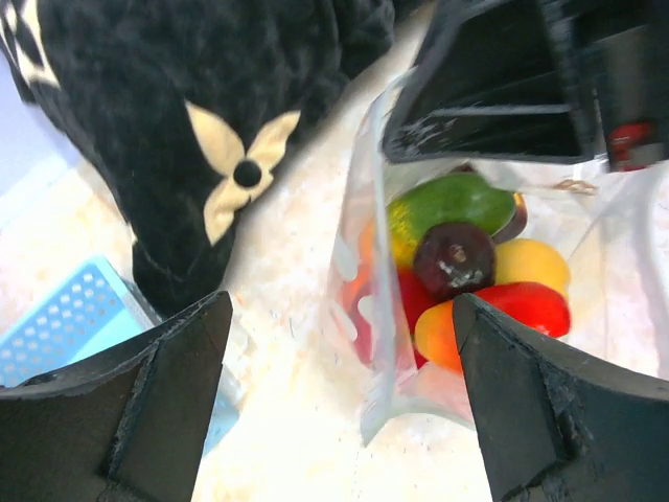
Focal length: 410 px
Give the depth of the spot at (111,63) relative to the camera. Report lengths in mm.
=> 345 mm
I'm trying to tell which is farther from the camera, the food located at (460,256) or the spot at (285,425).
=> the spot at (285,425)
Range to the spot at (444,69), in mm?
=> 120 mm
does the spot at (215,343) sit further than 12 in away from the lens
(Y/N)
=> N
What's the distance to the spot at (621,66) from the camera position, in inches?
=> 4 in
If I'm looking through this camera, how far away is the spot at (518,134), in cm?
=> 14 cm
